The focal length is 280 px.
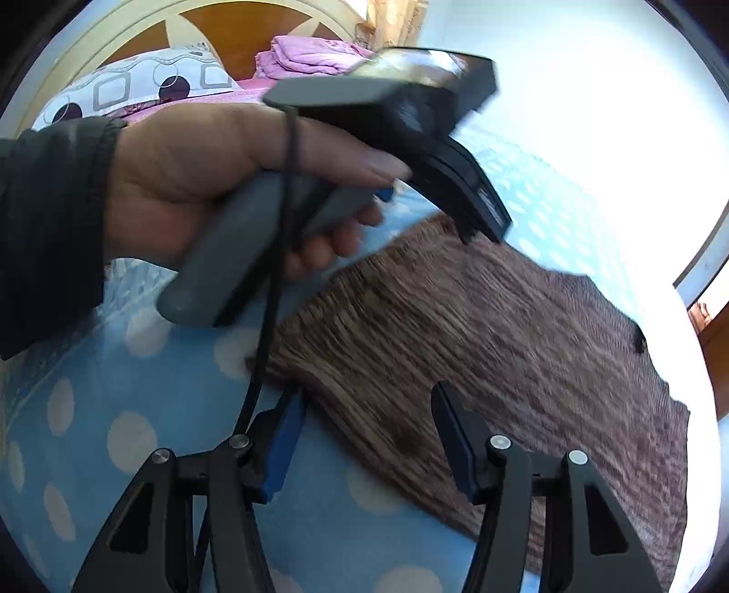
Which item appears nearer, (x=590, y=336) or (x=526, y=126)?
(x=590, y=336)

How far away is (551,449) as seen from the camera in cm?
12.3

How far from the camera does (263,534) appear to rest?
0.08 m

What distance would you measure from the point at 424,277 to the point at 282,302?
0.09 m

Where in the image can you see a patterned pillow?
(136, 91)

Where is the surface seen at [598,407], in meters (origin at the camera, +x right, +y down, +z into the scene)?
(0.174, 0.070, 0.148)

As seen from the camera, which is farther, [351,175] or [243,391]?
[243,391]

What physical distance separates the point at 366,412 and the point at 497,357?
9.0 cm

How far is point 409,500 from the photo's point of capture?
0.325 ft

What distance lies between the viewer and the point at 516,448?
0.07 m

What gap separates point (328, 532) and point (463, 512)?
2.36 inches

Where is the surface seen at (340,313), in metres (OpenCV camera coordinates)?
(-0.014, 0.000, 0.146)

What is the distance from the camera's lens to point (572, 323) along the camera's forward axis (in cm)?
20.1

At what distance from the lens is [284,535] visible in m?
0.08

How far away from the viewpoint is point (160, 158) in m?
0.07

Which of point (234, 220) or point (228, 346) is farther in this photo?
point (228, 346)

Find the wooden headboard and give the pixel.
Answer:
[237, 27]

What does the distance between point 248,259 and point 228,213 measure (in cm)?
2.0

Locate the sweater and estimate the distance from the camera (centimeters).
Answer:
(501, 329), 17.5 centimeters

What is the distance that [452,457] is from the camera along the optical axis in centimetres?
8.3
